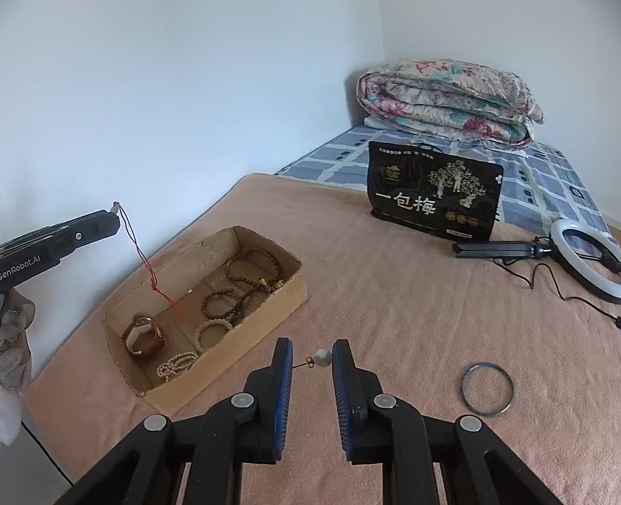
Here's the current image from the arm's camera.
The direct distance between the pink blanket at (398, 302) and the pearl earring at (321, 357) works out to 28 centimetres.
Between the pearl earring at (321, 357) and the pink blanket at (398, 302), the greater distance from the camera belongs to the pink blanket.
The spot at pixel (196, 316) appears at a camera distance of 38 centimetres.
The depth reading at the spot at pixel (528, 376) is 25 centimetres.
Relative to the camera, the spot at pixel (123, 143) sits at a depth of 41 centimetres.
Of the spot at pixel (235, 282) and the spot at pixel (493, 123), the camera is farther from the spot at pixel (493, 123).
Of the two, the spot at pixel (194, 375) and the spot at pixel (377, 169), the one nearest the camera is the spot at pixel (194, 375).
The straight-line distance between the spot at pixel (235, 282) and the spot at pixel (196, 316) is 8 centimetres.
